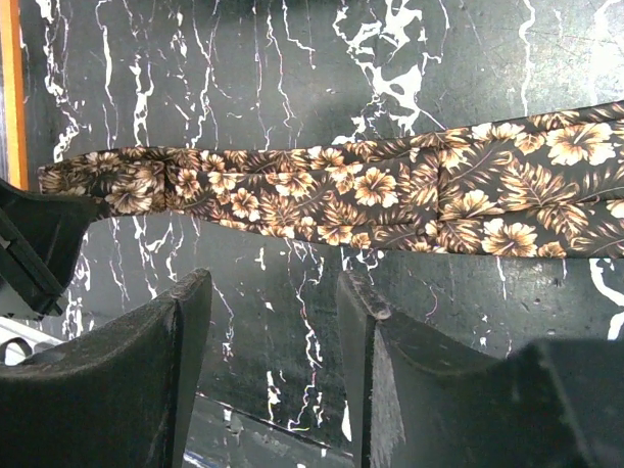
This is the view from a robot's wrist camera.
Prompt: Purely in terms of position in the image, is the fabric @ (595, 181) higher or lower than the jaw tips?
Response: Higher.

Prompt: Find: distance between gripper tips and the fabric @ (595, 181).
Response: Roughly 6.1 inches.

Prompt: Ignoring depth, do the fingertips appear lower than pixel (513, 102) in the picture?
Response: Yes.

